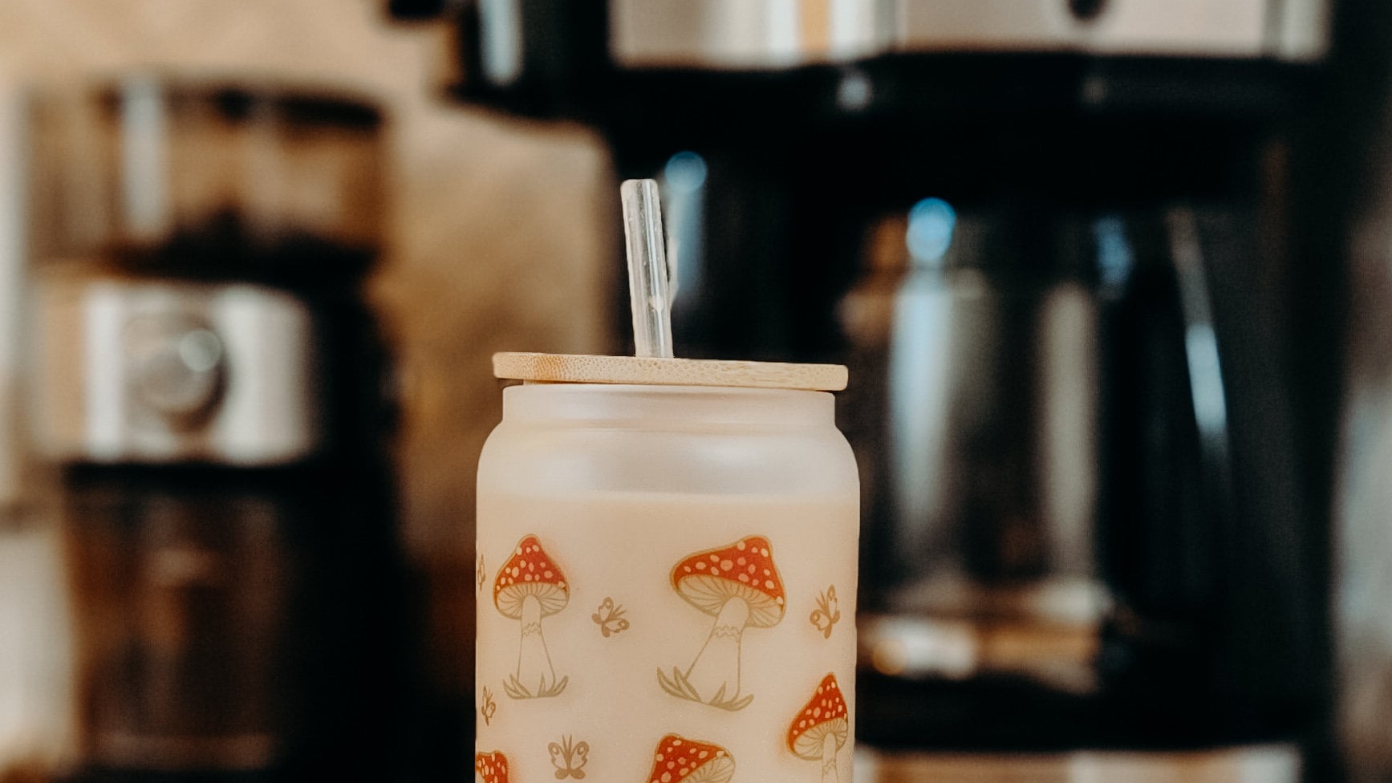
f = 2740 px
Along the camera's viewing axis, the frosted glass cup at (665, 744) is 521 mm out.
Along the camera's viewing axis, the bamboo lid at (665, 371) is 515 mm out.
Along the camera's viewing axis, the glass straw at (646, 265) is 541 mm out.
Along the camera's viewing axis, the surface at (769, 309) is 774 mm out.
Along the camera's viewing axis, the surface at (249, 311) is 819 mm out.
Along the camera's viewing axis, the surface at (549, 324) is 1000 mm out.
